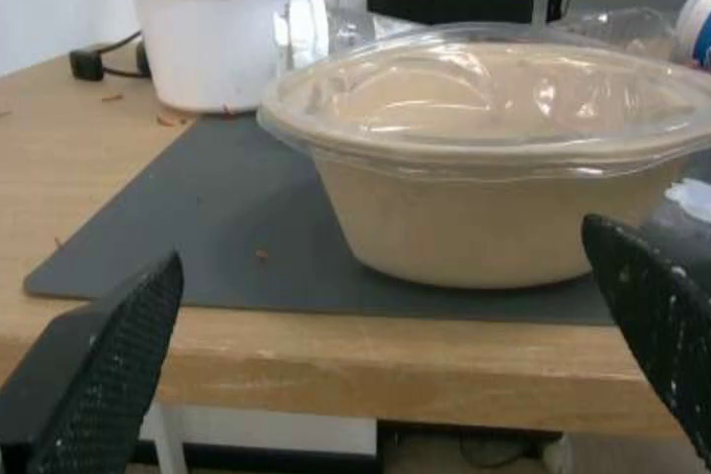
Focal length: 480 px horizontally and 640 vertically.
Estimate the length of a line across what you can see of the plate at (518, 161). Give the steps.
Real size: about 13.2 cm
Edge pixels: (518, 25), (518, 287)
Apparent size = 287 - 25 = 262 px
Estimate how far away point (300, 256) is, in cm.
25.1
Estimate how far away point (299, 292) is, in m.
0.225
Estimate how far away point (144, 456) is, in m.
1.151
